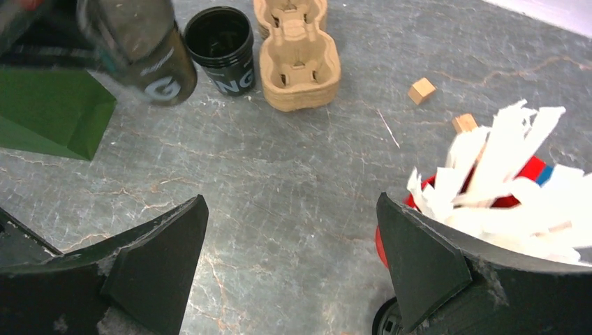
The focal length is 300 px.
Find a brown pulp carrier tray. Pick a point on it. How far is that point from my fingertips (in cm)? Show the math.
Where the fingertips would meet: at (291, 202), depth ≈ 15.0 cm
Brown pulp carrier tray: at (299, 57), depth ≈ 43.9 cm
Ahead = object depth − fingertip depth = 43.9 − 15.0 = 28.9 cm
Right of the fingertips ≈ 0.8 cm
Down from the fingertips ≈ -17.8 cm
Total distance = √(ahead² + right² + down²) = √(28.9² + 0.8² + (-17.8)²) = 34.0 cm
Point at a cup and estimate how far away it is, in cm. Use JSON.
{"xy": [218, 31], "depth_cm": 43.3}
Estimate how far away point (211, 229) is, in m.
0.411
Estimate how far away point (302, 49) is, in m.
0.430
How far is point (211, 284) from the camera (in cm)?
38.8
